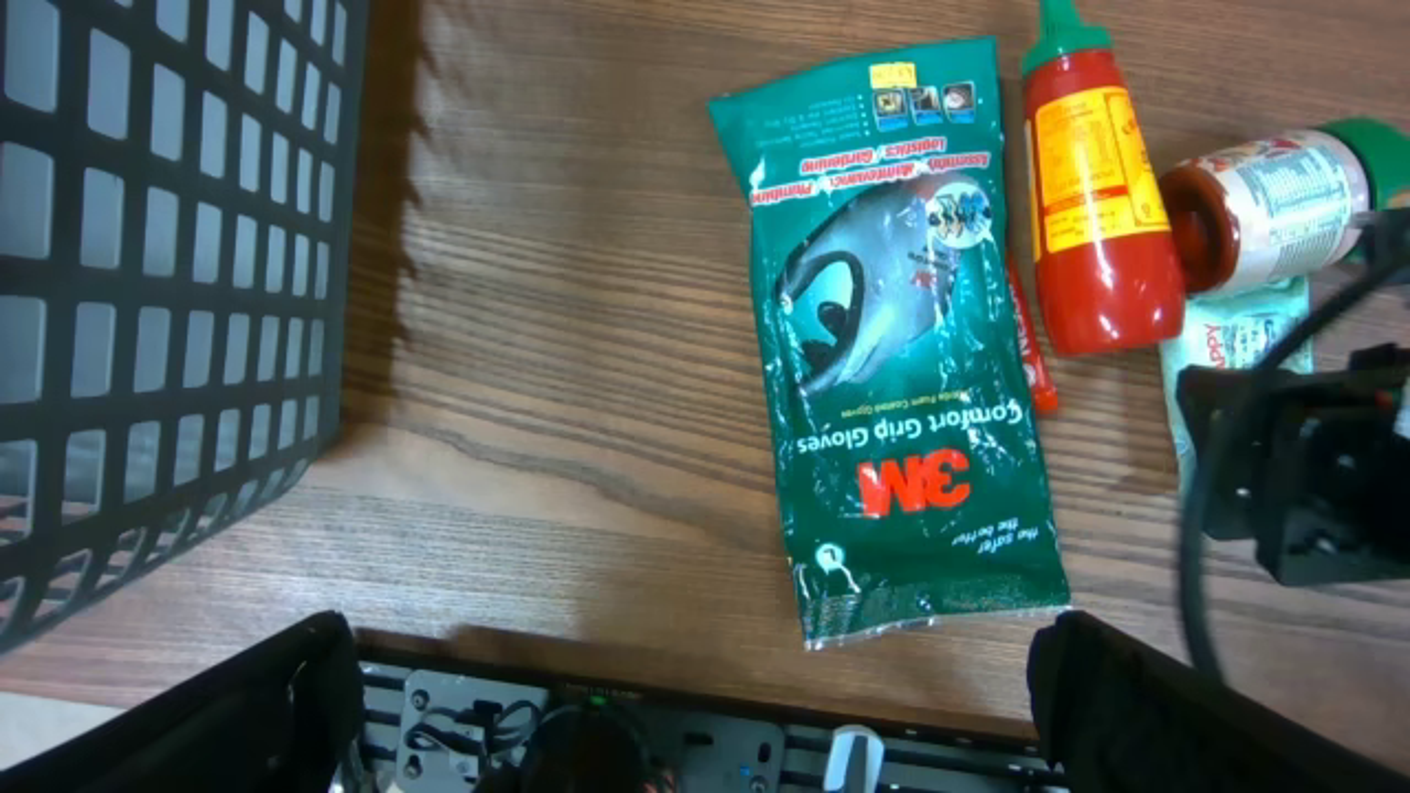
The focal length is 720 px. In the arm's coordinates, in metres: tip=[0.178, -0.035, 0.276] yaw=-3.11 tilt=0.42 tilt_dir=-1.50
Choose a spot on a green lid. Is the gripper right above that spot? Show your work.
Green lid: at (1065, 36)
Going straight down, the gripper lands at: (714, 438)
Error right in the image ≈ 0.165 m
Error up in the image ≈ 0.196 m
Image right, in the arm's axes = (cos(yaw), sin(yaw)) = (cos(-3.11), sin(-3.11)) = (-1.000, -0.032)
Image up, in the arm's axes = (-sin(yaw), cos(yaw)) = (0.032, -1.000)
Move = error right × image right + error up × image up = 0.165 × (-1.000, -0.032) + 0.196 × (0.032, -1.000) = (-0.159, -0.201) m
New position = tip + move = (0.178, -0.035) + (-0.159, -0.201) = (0.019, -0.236) m
Length of the move = √((-0.159)² + (-0.201)²) = 0.256 m
Lined up (within 0.02 m)? 0.256 ≥ 0.02, so no
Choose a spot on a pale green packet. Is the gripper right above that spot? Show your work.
Pale green packet: at (1237, 322)
Going straight down, the gripper lands at: (714, 438)
Error right in the image ≈ 0.256 m
Error up in the image ≈ 0.062 m
Image right, in the arm's axes = (cos(yaw), sin(yaw)) = (cos(-3.11), sin(-3.11)) = (-1.000, -0.032)
Image up, in the arm's axes = (-sin(yaw), cos(yaw)) = (0.032, -1.000)
Move = error right × image right + error up × image up = 0.256 × (-1.000, -0.032) + 0.062 × (0.032, -1.000) = (-0.254, -0.070) m
New position = tip + move = (0.178, -0.035) + (-0.254, -0.070) = (-0.076, -0.105) m
Length of the move = √((-0.254)² + (-0.070)²) = 0.263 m
Lined up (within 0.02 m)? 0.263 ≥ 0.02, so no
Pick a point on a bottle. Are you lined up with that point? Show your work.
Bottle: at (1104, 245)
Going straight down, the gripper lands at: (714, 438)
Error right in the image ≈ 0.176 m
Error up in the image ≈ 0.094 m
Image right, in the arm's axes = (cos(yaw), sin(yaw)) = (cos(-3.11), sin(-3.11)) = (-1.000, -0.032)
Image up, in the arm's axes = (-sin(yaw), cos(yaw)) = (0.032, -1.000)
Move = error right × image right + error up × image up = 0.176 × (-1.000, -0.032) + 0.094 × (0.032, -1.000) = (-0.173, -0.100) m
New position = tip + move = (0.178, -0.035) + (-0.173, -0.100) = (0.005, -0.135) m
Length of the move = √((-0.173)² + (-0.100)²) = 0.200 m
Lined up (within 0.02 m)? 0.200 ≥ 0.02, so no
